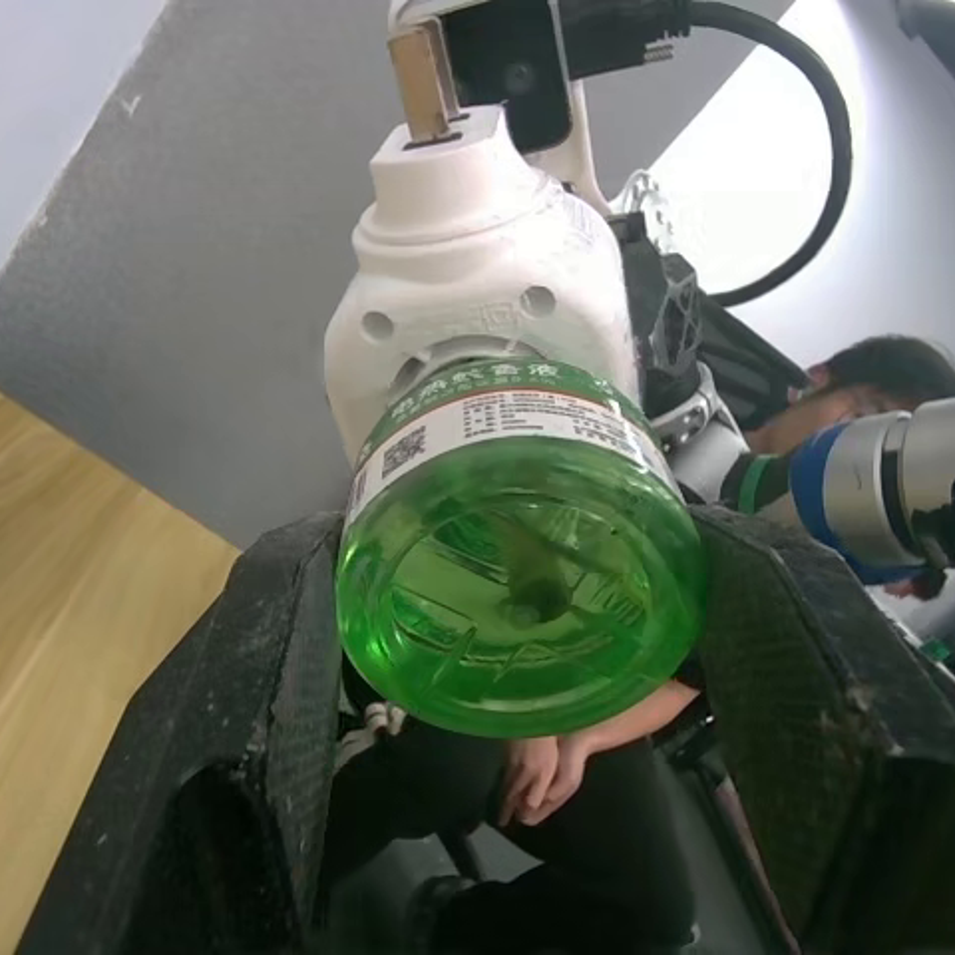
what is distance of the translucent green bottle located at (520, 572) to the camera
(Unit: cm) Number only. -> 9.5
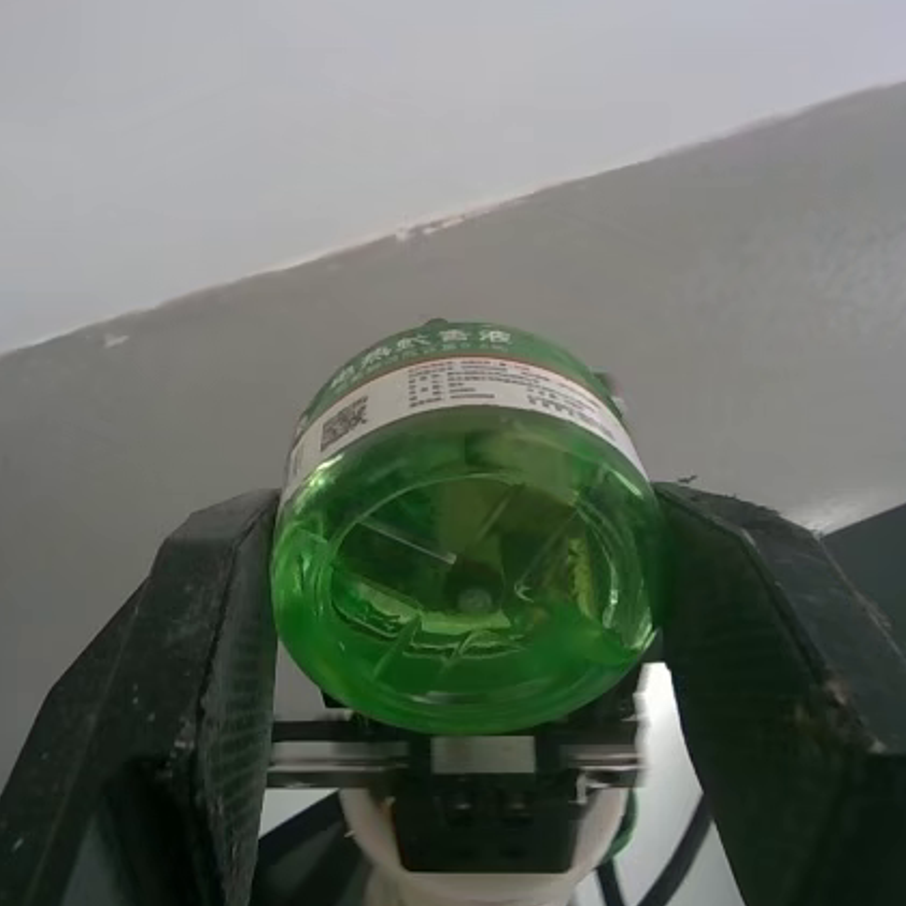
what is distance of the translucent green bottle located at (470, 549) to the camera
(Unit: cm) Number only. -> 9.3
